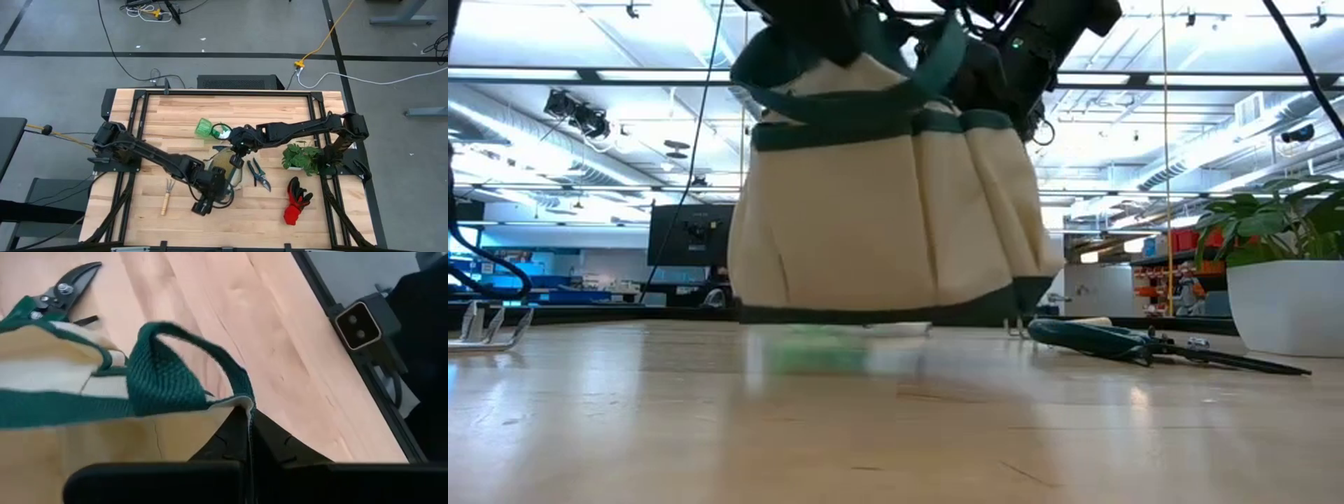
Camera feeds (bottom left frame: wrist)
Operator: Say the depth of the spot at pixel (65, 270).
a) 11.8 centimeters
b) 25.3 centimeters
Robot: b
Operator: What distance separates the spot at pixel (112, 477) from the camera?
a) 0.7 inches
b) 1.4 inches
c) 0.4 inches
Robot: b
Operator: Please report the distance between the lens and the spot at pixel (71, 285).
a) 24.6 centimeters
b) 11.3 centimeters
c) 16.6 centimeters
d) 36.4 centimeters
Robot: a
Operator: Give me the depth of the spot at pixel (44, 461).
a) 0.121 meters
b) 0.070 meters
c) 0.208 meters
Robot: c
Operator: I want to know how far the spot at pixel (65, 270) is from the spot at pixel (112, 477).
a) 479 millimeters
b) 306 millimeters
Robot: b
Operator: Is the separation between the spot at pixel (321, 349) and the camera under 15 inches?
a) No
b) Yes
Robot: b
